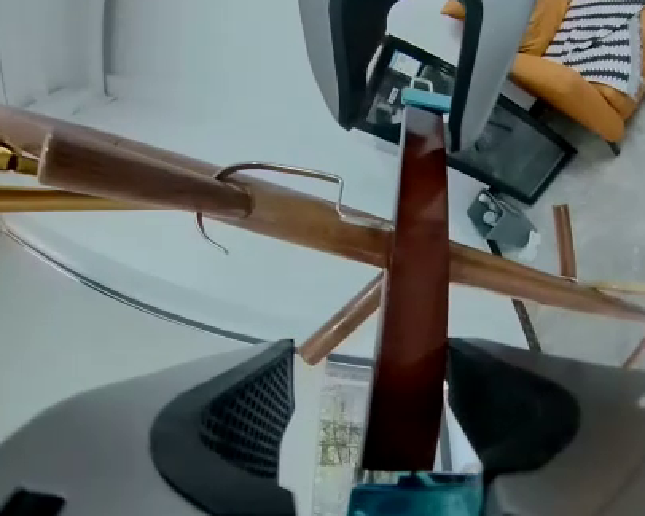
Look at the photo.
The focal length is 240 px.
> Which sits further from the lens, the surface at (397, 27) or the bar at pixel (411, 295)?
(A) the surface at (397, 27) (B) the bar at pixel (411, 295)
A
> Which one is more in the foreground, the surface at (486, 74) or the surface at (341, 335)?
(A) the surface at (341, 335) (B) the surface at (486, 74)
B
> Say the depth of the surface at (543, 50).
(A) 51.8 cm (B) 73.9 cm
A
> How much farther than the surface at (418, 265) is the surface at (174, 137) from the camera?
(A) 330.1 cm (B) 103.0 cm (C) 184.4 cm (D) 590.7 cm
B
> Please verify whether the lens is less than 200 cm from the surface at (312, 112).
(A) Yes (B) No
A
